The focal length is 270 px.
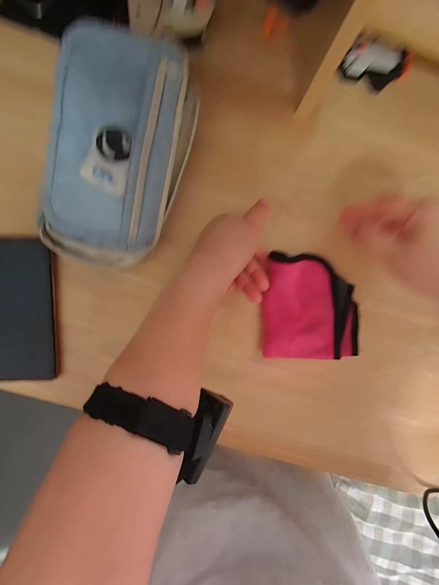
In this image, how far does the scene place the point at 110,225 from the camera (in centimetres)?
26.1

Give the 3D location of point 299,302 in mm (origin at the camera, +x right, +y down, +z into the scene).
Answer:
(92, 12, 310)

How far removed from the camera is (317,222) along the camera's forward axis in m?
0.327

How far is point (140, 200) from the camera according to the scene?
0.264 metres

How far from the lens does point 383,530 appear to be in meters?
0.549

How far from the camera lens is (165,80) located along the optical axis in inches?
10.13

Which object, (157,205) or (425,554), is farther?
(425,554)

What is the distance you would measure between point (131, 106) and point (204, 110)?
84 mm

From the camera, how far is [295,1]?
0.301 meters

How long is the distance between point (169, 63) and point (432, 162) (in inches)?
12.57

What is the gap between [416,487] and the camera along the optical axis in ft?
1.155

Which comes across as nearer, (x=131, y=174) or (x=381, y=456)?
(x=131, y=174)

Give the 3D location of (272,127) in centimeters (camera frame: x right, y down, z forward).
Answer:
(6.1, -19.0, 31.1)

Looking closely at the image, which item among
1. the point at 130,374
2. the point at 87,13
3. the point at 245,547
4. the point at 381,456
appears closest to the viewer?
the point at 130,374

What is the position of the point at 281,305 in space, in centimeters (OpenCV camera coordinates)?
(7.1, 1.5, 30.7)

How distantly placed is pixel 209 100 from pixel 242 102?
1.51 inches

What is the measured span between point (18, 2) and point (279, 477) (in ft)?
2.430

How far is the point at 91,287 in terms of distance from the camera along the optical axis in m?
0.309

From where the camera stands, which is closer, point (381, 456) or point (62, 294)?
point (62, 294)

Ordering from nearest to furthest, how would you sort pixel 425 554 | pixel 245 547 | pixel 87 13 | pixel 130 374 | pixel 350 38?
pixel 130 374 → pixel 350 38 → pixel 87 13 → pixel 245 547 → pixel 425 554

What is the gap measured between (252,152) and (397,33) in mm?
148

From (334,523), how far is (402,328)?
14.90 inches

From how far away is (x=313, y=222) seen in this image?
1.074ft
